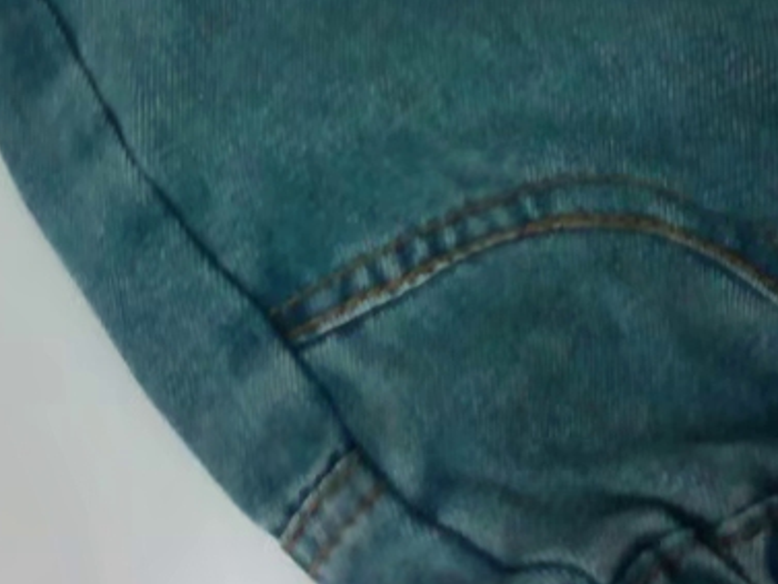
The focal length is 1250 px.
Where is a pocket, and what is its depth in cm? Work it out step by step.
Pixel: (587, 364)
Endpoints: (519, 190), (684, 525)
Apparent size = √((684 − 519)² + (525 − 190)²) = 373 px
Actual size ≈ 8.2 cm
Distance from the camera = focal length × actual size ÷ apparent size = 1250 × 8.2 ÷ 373 = 27.5 cm
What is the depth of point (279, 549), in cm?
28.7
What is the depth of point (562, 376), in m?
0.280
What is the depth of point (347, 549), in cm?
28.3
